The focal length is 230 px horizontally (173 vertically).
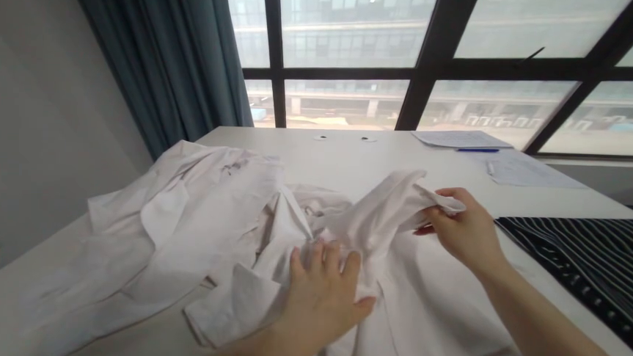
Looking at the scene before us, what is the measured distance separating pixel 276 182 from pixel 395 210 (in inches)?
10.73

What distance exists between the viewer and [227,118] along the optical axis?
1256 millimetres

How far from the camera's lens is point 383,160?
78.5 centimetres

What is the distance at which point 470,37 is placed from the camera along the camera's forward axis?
1193 mm

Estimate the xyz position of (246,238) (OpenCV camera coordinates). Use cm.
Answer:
(-12.5, 14.3, 39.2)

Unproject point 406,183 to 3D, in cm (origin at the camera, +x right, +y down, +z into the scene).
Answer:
(10.9, 0.9, 29.2)

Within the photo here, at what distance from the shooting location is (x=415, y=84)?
132.5 cm

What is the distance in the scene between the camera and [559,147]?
1.737 metres

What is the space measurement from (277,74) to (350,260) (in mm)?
1369

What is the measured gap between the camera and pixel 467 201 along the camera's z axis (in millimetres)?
287

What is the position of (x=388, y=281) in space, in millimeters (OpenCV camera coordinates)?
(96, 188, 318)

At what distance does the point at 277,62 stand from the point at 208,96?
0.444 m

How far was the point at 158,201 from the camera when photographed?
1.247ft

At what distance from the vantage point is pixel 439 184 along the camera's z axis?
0.641 metres

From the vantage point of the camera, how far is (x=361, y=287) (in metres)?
0.305
